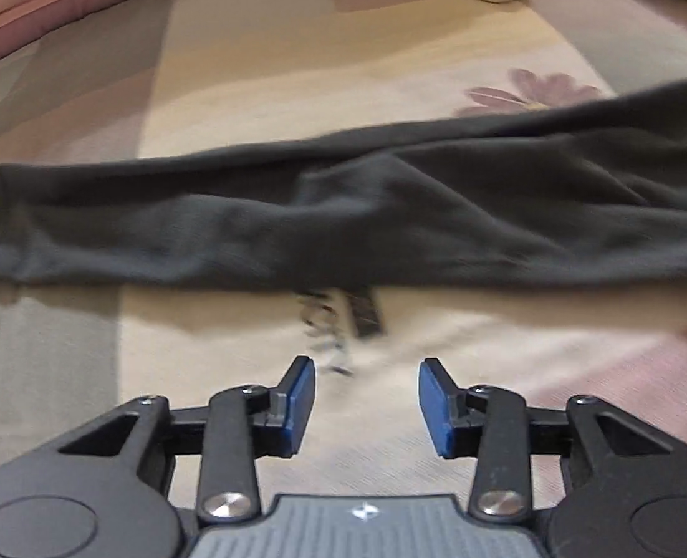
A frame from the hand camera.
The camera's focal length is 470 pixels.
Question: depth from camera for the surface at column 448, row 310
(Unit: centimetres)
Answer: about 21.1 centimetres

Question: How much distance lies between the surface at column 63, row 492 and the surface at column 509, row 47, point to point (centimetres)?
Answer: about 38.3 centimetres

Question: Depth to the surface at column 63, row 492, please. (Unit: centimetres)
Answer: about 5.9 centimetres

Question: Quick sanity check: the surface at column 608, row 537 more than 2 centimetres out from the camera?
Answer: yes

